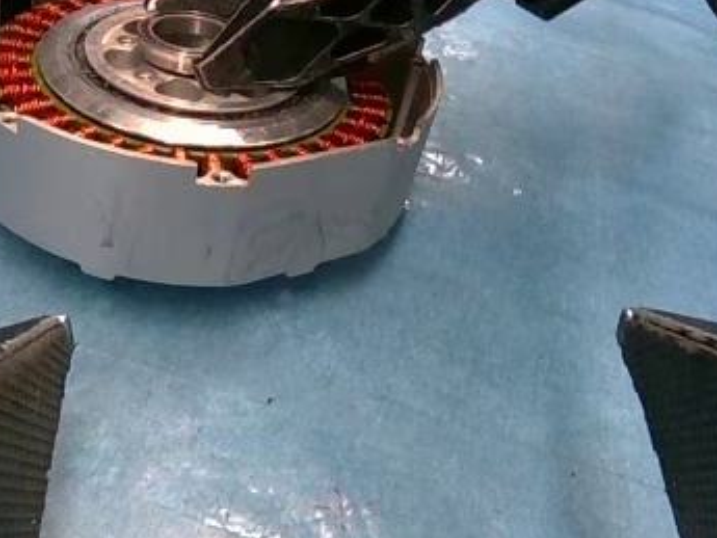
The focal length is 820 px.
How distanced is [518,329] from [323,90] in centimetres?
5.8

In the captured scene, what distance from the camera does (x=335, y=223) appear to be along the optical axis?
138 mm

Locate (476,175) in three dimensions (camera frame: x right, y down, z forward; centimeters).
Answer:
(2.8, -2.2, 20.1)

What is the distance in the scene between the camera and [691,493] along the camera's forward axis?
94 millimetres

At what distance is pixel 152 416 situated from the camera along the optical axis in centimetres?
12.1

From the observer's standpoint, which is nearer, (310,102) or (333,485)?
(333,485)

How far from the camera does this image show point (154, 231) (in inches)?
4.84

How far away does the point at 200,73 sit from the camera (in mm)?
143

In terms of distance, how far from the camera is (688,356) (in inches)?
3.67

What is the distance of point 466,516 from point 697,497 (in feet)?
0.125

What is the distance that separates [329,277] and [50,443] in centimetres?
7.0

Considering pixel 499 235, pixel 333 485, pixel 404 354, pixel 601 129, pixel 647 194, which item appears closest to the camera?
pixel 333 485

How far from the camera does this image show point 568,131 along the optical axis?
23.2cm

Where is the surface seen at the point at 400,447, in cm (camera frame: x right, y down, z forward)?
(0.6, 2.8, 12.9)

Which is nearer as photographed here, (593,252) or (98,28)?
(98,28)

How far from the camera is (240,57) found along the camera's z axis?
0.142 m

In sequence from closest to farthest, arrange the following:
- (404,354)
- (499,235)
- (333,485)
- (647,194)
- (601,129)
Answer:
(333,485), (404,354), (499,235), (647,194), (601,129)

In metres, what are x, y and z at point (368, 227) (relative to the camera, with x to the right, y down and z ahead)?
(0.002, -0.007, 0.145)

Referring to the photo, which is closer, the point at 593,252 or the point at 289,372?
the point at 289,372

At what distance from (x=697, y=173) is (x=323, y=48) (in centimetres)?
13.1

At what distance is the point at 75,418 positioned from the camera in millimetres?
118

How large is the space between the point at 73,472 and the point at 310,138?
6.9 centimetres

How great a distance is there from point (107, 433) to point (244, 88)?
0.214 feet
